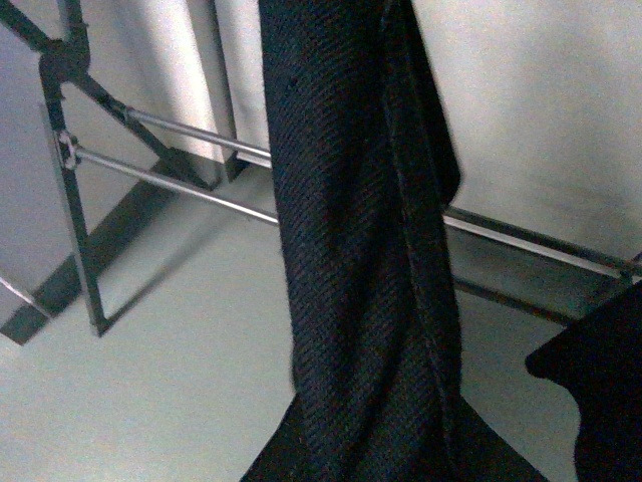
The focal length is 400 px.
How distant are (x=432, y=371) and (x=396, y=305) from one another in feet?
0.04

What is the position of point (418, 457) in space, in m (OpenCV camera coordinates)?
(0.016, 0.034, 0.064)

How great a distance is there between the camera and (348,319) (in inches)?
2.52

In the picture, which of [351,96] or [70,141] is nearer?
[351,96]

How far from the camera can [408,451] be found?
0.209ft

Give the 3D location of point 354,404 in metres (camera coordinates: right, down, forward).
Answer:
(0.005, 0.025, 0.063)

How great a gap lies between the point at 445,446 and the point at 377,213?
38 millimetres

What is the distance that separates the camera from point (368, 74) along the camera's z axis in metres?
0.07

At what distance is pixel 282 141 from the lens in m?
0.07

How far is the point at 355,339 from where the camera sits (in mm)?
64

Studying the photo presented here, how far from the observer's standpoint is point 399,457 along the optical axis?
63mm

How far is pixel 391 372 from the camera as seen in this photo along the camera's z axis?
2.55 inches

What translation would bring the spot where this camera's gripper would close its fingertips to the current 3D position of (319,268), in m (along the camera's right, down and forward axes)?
(-0.008, -0.019, -0.036)

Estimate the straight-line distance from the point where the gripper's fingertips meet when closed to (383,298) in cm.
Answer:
3.8

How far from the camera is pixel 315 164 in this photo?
65mm

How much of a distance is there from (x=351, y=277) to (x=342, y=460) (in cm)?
2.8

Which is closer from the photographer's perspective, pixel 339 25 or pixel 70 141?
pixel 339 25

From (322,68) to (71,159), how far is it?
1.02 meters

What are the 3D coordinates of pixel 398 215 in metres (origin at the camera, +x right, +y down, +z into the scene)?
(0.013, -0.005, 0.067)

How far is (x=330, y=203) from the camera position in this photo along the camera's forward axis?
0.07 meters

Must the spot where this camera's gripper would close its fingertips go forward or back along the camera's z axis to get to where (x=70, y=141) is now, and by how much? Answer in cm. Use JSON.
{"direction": "forward", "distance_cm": 77.0}

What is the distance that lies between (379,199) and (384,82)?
0.02 meters
